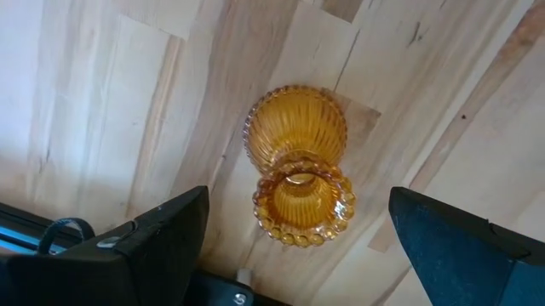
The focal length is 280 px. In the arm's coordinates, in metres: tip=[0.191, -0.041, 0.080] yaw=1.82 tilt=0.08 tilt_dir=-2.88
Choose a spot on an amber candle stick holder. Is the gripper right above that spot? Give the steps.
Amber candle stick holder: pixel (295, 122)
Spot straight below the gripper: (299, 198)
Offset right in the picture ≈ 0.001 m
Offset up in the picture ≈ 0.025 m
Picture right, in the arm's axes = (cos(yaw), sin(yaw)) = (cos(1.82), sin(1.82)) = (-0.247, 0.969)
Picture up, in the arm's axes = (-sin(yaw), cos(yaw)) = (-0.969, -0.247)
Move = offset right × picture right + offset up × picture up = 0.001 × (-0.247, 0.969) + 0.025 × (-0.969, -0.247) = (-0.024, -0.005) m
Target = tip + move = (0.191, -0.041) + (-0.024, -0.005) = (0.167, -0.046) m
Distance to move = √((-0.024)² + (-0.005)²) = 0.025 m
Lined up (within 0.02 m)? 0.025 ≥ 0.02, so no
